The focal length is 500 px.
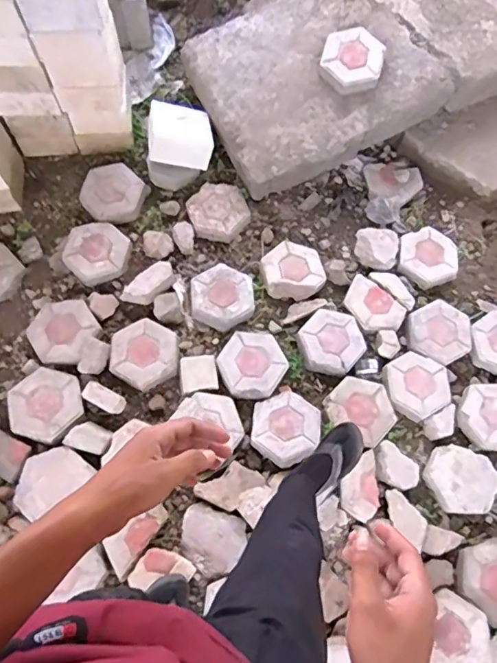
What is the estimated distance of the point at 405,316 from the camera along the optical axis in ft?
5.468

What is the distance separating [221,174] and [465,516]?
138.7 cm

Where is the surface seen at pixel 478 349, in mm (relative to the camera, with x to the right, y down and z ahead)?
(748, 57, 1637)

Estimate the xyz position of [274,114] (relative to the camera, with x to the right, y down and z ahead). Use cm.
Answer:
(8.8, -74.4, 172.6)

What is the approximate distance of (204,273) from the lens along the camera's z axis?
1669 mm

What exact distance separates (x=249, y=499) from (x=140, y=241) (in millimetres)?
930

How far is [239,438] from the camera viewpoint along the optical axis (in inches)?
58.24

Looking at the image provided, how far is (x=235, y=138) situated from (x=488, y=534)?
1.472 m

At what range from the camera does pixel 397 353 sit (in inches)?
63.34

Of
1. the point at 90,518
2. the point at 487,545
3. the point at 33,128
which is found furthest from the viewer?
the point at 33,128

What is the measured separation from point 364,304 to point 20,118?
4.288 ft

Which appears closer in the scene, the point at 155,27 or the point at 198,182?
the point at 198,182

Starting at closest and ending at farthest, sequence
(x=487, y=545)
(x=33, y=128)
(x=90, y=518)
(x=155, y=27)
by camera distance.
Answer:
(x=90, y=518)
(x=487, y=545)
(x=33, y=128)
(x=155, y=27)

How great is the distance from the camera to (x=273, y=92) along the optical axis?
5.734ft

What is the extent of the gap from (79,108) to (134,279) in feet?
2.019

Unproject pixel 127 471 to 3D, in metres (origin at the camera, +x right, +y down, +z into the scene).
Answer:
(-0.101, 0.117, 0.421)

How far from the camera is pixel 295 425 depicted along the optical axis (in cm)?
148.6

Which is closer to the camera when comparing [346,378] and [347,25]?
[346,378]

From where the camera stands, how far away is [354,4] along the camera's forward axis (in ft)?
5.858

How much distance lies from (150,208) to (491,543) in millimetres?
1488

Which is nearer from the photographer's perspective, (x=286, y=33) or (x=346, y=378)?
(x=346, y=378)

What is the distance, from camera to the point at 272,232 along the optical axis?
1.786m

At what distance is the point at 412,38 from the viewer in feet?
5.752
